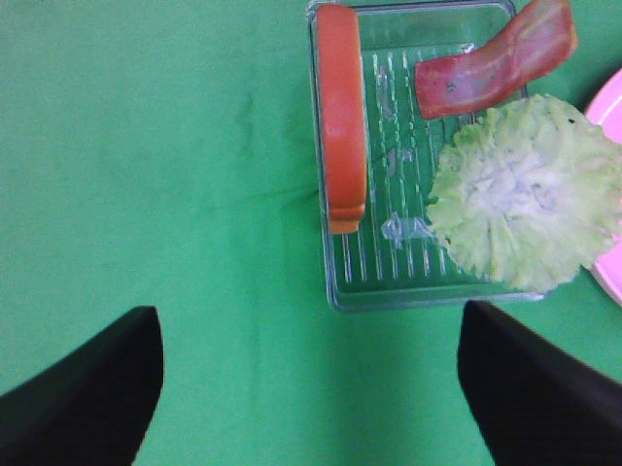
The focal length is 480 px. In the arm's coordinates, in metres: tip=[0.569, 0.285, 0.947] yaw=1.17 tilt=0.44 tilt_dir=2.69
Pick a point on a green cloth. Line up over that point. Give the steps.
Green cloth: at (158, 174)
Where the gripper would land: (293, 280)
Offset right in the image ≈ -0.096 m
Offset up in the image ≈ 0.073 m
Image right, in the arm's axes = (cos(yaw), sin(yaw)) = (cos(1.17), sin(1.17)) = (0.390, 0.921)
Image up, in the arm's axes = (-sin(yaw), cos(yaw)) = (-0.921, 0.390)
Move = offset right * image right + offset up * image up = -0.096 * (0.390, 0.921) + 0.073 * (-0.921, 0.390) = (-0.105, -0.060) m
New position = tip + move = (0.569, 0.285) + (-0.105, -0.060) = (0.464, 0.225) m
Length of the move = sqrt((-0.105)^2 + (-0.060)^2) = 0.121 m
Lined up before the move (within 0.02 m)? 0.121 >= 0.02, so no
